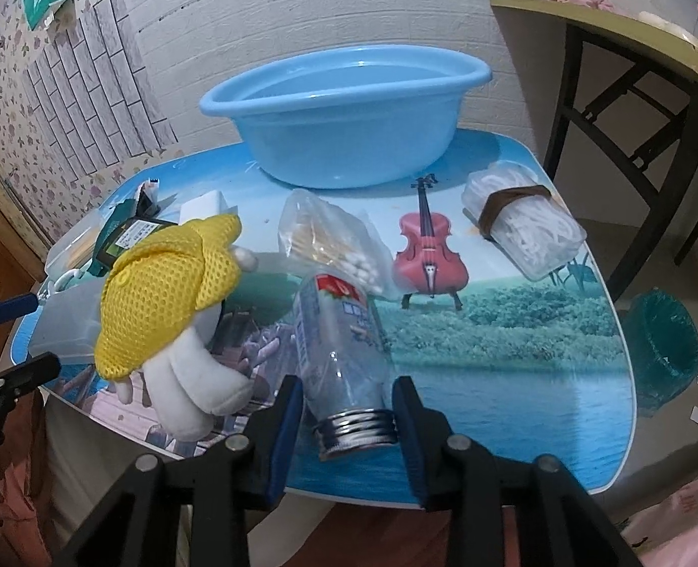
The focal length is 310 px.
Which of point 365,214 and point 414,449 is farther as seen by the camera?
point 365,214

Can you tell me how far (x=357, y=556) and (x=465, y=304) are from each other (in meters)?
0.143

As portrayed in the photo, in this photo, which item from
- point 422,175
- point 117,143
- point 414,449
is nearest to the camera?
point 414,449

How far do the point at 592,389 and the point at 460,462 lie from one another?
0.358 feet

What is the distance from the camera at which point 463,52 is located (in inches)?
21.37

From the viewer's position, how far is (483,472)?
6.1 cm

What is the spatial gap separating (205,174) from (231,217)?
224 millimetres

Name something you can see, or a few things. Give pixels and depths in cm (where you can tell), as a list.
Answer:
- picture-printed table [503,377]: 13.1 cm
- cotton-swab bag [332,240]: 16.1 cm
- banded floss-pick box [523,220]: 16.6 cm
- blue basin [347,119]: 17.2 cm
- clear plastic bottle [339,336]

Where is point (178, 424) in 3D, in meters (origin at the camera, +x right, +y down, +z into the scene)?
(-0.077, 0.062, 0.114)

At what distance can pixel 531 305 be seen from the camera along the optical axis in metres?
0.154

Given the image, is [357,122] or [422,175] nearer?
[357,122]

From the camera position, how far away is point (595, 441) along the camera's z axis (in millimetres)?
98

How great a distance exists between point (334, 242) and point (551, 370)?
0.430ft

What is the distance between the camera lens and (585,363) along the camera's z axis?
0.125 metres

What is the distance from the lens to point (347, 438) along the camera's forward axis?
0.311ft

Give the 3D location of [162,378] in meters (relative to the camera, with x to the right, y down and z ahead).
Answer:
(-0.084, 0.041, 0.117)

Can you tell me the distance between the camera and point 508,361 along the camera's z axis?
135 mm

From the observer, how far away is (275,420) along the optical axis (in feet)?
0.282
